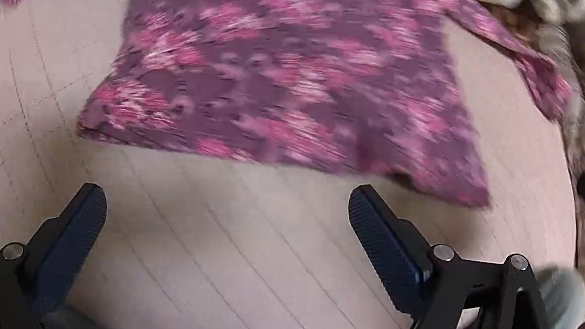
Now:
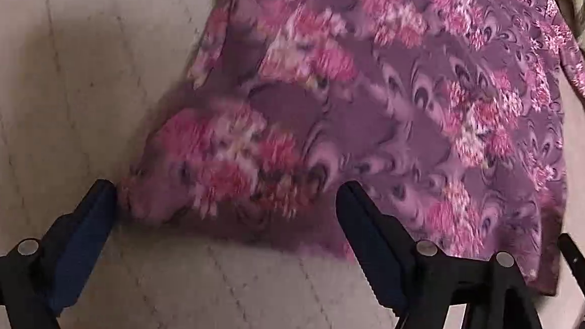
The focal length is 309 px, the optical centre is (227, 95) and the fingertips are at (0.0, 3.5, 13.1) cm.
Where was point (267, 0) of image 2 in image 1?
[142, 31]
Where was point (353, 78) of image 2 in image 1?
[200, 62]
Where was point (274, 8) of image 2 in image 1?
[147, 34]
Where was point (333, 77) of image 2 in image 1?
[187, 63]
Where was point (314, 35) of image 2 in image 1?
[176, 44]
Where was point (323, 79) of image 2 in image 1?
[181, 65]
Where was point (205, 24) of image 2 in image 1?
[116, 49]
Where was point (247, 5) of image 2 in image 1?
[132, 35]
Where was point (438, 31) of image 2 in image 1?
[276, 25]
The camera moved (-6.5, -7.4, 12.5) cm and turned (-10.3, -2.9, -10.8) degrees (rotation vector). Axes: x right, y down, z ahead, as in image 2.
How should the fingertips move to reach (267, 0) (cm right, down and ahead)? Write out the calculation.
In image 1: (142, 31)
Lens distortion: small
Corrected for the turn = (142, 31) rotated by (10.3, 2.9, 10.8) degrees = (173, -43)
Parallax in x = 173 - 267 = -94 px
Pixels from centre = 173 - 227 = -54 px
Depth = (focal length * move right - pixels from centre * move ahead) / parallax = (309 * (-6.5) - (-54) * 12.5) / (-94) = (-2008.5 - (-675)) / (-94) = -1333.5 / (-94) = 14.2 cm
Right of the camera: about 1.9 cm
Down from the camera: about -4.6 cm
From the fingertips = (right, down, depth) - fingertips = (1.9, -4.6, 14.2) - (0.0, 3.5, 13.1) = (1.9, -8.1, 1.1) cm
Between the fingers? no
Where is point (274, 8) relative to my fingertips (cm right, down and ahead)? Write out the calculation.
In image 1: (147, 34)
Lens distortion: small
Corrected for the turn = (147, 34) rotated by (10.3, 2.9, 10.8) degrees = (178, -39)
Parallax in x = 178 - 274 = -96 px
Pixels from centre = 178 - 227 = -49 px
Depth = (focal length * move right - pixels from centre * move ahead) / parallax = (309 * (-6.5) - (-49) * 12.5) / (-96) = (-2008.5 - (-612.5)) / (-96) = -1396 / (-96) = 14.5 cm
Right of the camera: about 2.3 cm
Down from the camera: about -4.3 cm
From the fingertips = (right, down, depth) - fingertips = (2.3, -4.3, 14.5) - (0.0, 3.5, 13.1) = (2.3, -7.8, 1.4) cm
Between the fingers? no
